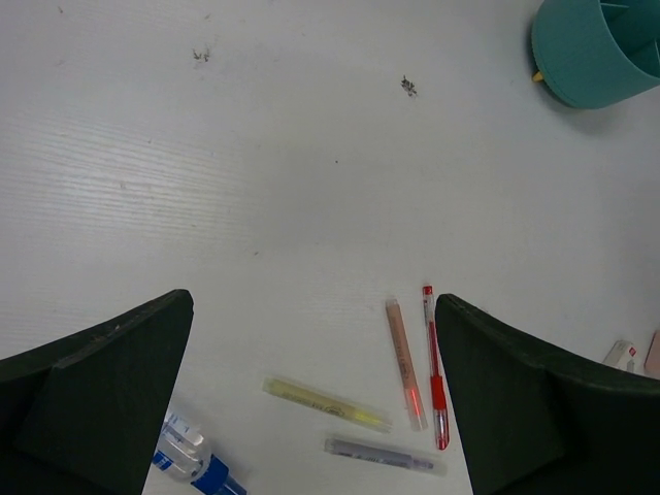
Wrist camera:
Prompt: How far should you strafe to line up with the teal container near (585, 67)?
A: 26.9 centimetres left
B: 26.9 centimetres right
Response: B

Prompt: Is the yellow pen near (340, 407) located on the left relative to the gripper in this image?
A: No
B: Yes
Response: A

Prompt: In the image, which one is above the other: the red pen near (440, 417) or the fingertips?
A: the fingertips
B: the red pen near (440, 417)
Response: A

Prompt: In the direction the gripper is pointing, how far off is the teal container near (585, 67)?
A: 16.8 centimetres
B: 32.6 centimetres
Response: B

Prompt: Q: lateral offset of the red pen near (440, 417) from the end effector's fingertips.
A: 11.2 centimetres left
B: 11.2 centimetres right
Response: B

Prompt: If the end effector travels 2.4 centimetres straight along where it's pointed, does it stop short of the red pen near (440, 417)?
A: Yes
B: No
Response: A

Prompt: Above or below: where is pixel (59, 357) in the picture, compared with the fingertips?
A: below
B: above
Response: A

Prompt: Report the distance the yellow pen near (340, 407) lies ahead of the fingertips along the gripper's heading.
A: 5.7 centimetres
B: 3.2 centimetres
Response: B

